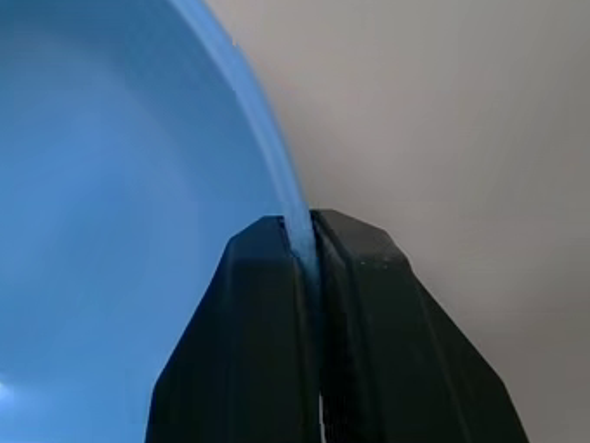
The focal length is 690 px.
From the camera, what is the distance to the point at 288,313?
0.071 m

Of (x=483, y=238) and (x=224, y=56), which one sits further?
(x=483, y=238)

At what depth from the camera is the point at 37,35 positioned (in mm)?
113

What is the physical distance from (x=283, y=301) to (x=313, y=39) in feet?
0.251

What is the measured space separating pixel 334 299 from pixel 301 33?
74 mm

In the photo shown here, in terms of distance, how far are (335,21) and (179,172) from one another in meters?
0.045

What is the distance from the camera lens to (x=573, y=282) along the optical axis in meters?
0.131

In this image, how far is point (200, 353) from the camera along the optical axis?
0.227 feet

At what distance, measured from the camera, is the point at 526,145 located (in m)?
0.130

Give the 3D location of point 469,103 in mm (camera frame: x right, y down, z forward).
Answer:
(33, -22, 131)

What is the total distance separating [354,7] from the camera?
13.3 centimetres

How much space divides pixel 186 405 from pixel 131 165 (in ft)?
0.211

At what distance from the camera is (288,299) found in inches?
2.86

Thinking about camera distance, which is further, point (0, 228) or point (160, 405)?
point (0, 228)

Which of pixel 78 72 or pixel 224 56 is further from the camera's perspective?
pixel 78 72

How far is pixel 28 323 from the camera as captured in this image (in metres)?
0.134

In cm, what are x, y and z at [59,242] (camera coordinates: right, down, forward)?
(-4.5, 0.4, 12.9)

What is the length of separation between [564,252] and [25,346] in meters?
0.105

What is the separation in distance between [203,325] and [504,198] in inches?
3.11

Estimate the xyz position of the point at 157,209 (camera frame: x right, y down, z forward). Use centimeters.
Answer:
(-2.5, -0.2, 12.2)

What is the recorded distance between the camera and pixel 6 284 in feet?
0.437
